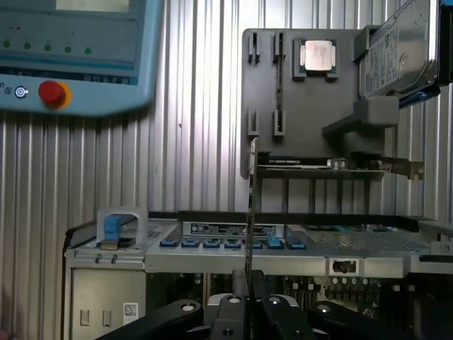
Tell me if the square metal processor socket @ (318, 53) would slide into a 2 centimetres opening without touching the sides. No
